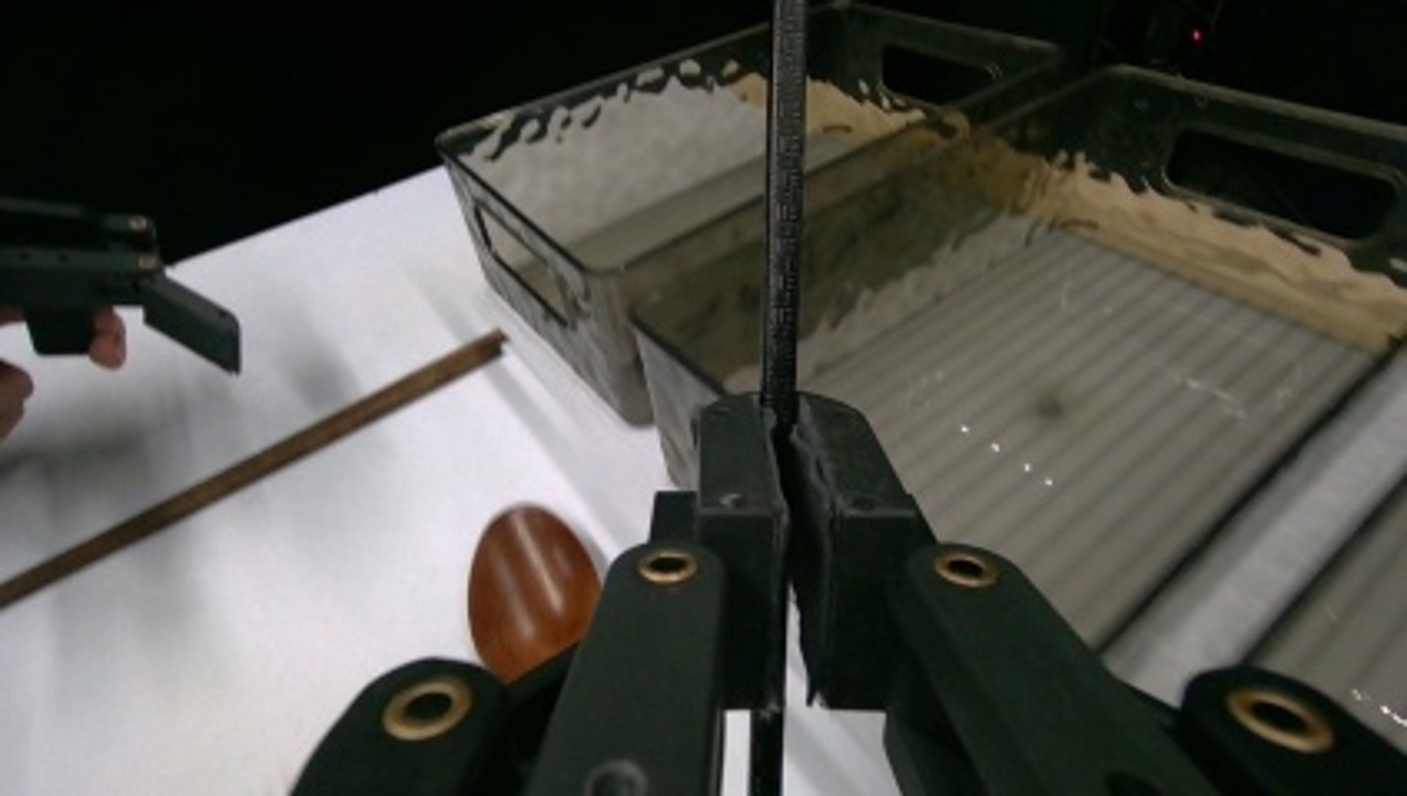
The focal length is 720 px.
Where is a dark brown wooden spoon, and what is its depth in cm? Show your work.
Position in the image: (535, 582)
Edge pixels: (468, 618), (586, 549)
Size in pixels = sqrt((586 - 468)^2 + (618 - 549)^2) = 137 px
Actual size ≈ 4.1 cm
Distance = focal length * actual size / size in pixels = 720 * 4.1 / 137 = 21.5 cm
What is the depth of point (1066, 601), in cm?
21.4
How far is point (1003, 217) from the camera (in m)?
0.325
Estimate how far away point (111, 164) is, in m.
0.547
